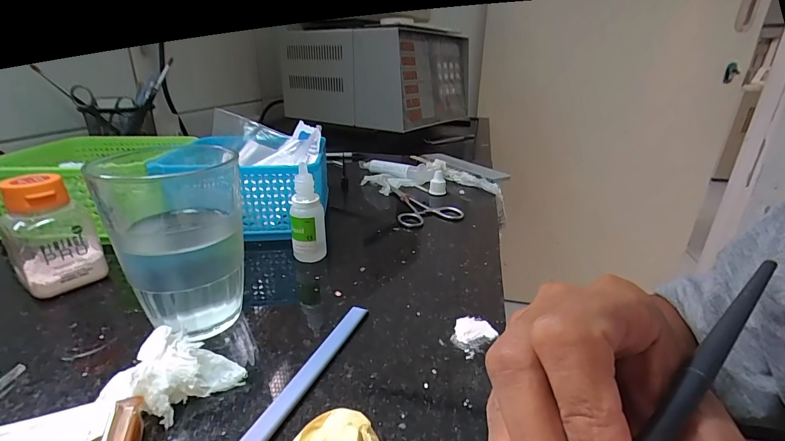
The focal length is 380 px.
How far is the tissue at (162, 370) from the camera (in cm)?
17.2
